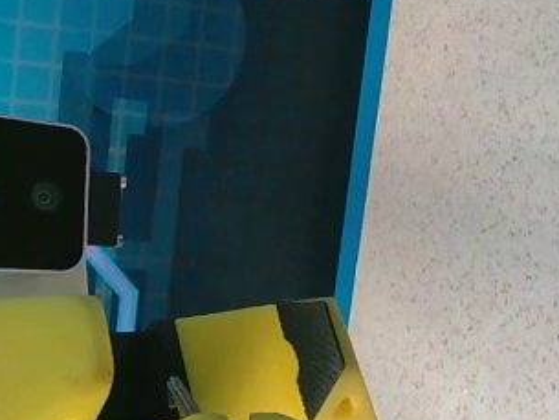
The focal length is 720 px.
- farther from viewpoint the spot at pixel column 525, row 323 vs the spot at pixel column 365, row 35: The spot at pixel column 365, row 35.
- sensor-to-spot at pixel column 270, row 66 distance: 72.6 centimeters.
- the spot at pixel column 486, row 140 depth estimate: 48.3 centimeters.
